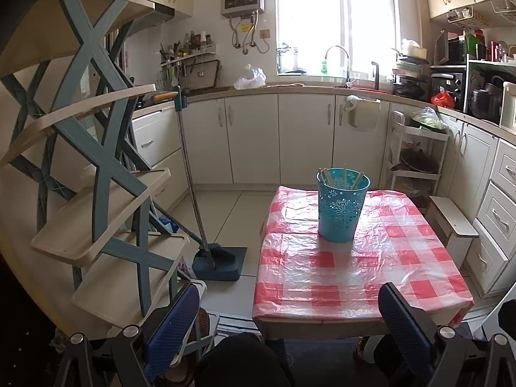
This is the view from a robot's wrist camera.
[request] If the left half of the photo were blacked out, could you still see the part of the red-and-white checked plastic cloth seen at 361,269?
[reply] yes
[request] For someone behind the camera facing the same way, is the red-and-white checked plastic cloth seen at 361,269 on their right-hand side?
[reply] yes
